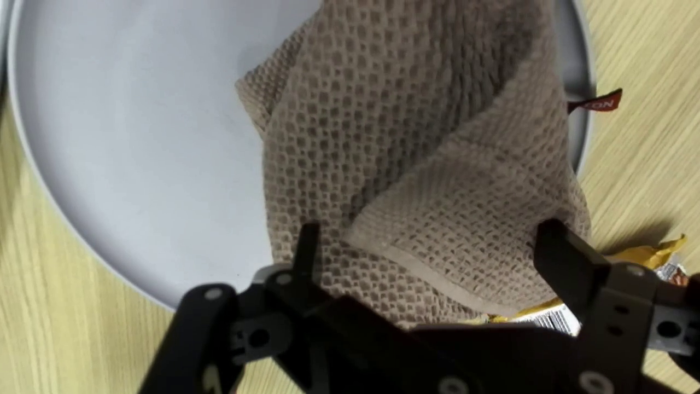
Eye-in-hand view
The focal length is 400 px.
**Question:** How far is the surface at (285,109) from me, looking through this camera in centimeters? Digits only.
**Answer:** 14.5

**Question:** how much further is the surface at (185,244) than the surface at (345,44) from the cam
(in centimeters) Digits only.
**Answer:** 10.4

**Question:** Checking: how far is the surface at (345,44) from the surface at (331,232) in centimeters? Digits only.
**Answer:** 6.9

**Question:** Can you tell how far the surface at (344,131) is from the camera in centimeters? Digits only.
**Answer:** 14.1

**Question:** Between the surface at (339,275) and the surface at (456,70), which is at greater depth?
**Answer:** surface at (339,275)

